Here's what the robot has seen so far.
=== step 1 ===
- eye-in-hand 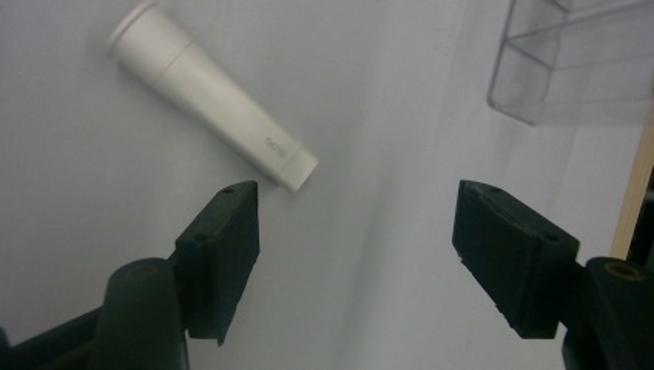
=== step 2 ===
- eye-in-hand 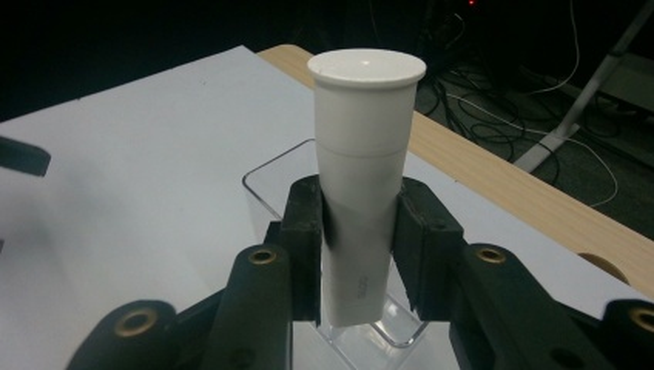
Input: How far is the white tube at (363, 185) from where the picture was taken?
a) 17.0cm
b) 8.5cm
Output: b
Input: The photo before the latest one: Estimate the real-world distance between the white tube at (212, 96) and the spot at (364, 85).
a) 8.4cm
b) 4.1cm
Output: a
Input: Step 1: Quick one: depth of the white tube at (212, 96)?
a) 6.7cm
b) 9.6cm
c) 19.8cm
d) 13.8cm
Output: d
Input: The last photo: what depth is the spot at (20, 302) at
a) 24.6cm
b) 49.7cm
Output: a
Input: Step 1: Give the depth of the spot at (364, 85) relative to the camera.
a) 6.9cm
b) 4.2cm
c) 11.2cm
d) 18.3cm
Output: d
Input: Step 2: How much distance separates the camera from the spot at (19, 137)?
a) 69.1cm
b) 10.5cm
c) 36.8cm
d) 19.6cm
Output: c
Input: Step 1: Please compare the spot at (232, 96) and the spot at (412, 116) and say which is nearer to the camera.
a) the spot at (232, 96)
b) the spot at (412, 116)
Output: a
